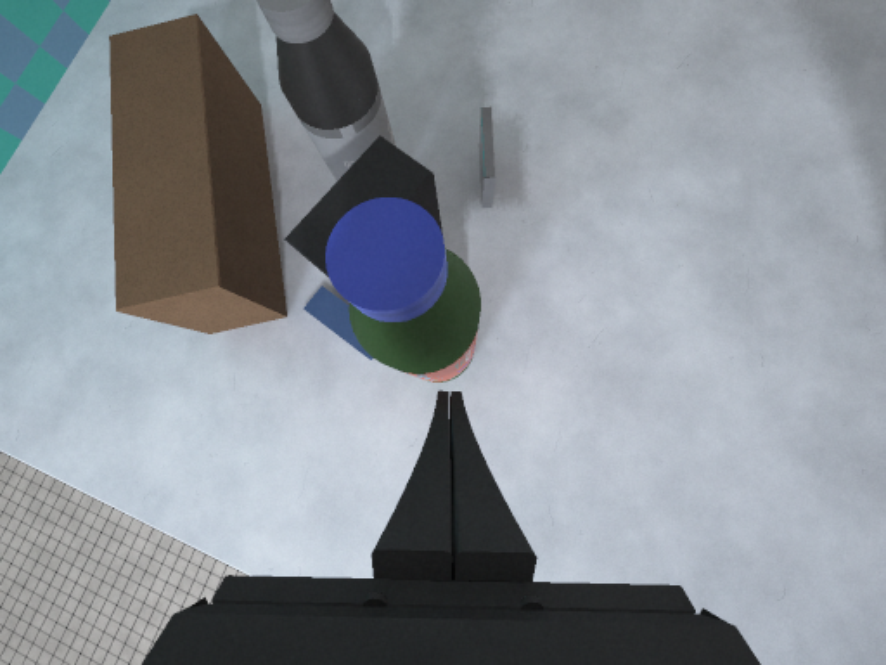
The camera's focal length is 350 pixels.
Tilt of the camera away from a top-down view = 11°
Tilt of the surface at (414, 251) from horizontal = 0°
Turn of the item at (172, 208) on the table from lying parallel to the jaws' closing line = 77°
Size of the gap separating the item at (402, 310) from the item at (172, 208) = 8.8 cm
